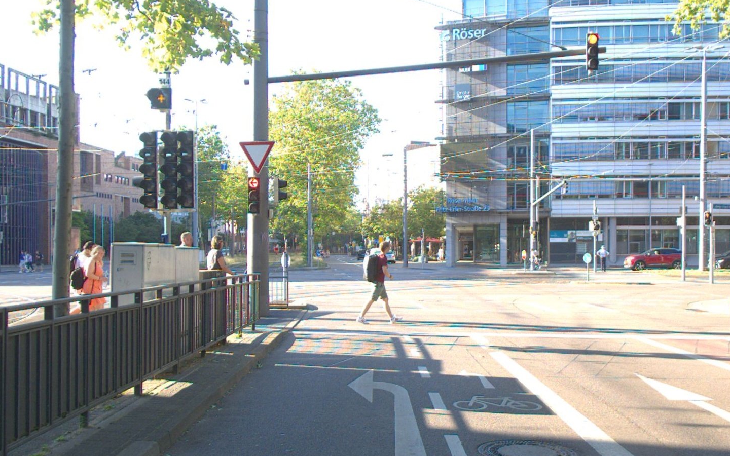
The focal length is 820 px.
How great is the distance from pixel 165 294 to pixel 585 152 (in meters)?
66.1

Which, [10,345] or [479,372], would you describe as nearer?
[10,345]

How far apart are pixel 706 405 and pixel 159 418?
5374 mm

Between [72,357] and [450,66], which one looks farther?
[450,66]

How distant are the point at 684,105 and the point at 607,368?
65848 millimetres

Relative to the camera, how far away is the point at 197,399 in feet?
25.5

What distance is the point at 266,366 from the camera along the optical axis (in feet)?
35.3

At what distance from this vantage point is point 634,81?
71140 millimetres

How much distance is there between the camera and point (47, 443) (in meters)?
5.82

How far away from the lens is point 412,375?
33.0 feet

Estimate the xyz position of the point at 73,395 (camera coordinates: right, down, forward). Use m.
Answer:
(-2.14, 1.18, 6.11)

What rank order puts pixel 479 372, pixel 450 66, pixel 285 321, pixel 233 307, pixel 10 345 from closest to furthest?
pixel 10 345 < pixel 479 372 < pixel 233 307 < pixel 285 321 < pixel 450 66

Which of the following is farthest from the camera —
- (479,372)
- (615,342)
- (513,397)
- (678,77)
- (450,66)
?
(678,77)

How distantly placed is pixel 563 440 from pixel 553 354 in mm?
5808

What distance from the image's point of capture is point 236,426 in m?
7.02

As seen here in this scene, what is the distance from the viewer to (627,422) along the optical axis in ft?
23.8

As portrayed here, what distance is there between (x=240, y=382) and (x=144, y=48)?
4.68 m

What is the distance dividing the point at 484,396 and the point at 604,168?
66.1 metres

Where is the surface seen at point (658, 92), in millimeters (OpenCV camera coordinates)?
(25703, -11279, 70935)

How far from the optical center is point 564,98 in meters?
72.3

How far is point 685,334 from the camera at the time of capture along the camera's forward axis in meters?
15.8

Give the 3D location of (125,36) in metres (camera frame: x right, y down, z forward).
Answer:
(-3.14, -2.39, 10.98)

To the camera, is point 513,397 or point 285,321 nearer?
point 513,397
